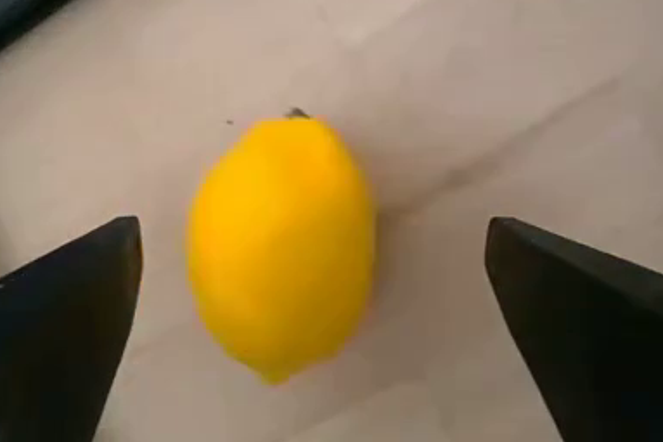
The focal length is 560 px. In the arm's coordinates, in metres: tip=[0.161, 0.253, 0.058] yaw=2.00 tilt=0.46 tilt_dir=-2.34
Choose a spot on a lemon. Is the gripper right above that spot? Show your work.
Lemon: pixel (283, 212)
Where the gripper would land: (326, 243)
Gap right in the picture ~ -0.009 m
Gap up in the picture ~ 0.006 m
Picture right, in the arm's axes = (cos(yaw), sin(yaw)) = (cos(2.00), sin(2.00)) = (-0.416, 0.909)
Picture up, in the arm's axes = (-sin(yaw), cos(yaw)) = (-0.909, -0.416)
Move = gap right * picture right + gap up * picture up = -0.009 * (-0.416, 0.909) + 0.006 * (-0.909, -0.416) = (-0.002, -0.011) m
Goal = tip + move = (0.161, 0.253) + (-0.002, -0.011) = (0.159, 0.242) m
Length of the move = sqrt((-0.002)**2 + (-0.011)**2) = 0.011 m
Lined up (within 0.02 m)? 0.011 < 0.02, so yes
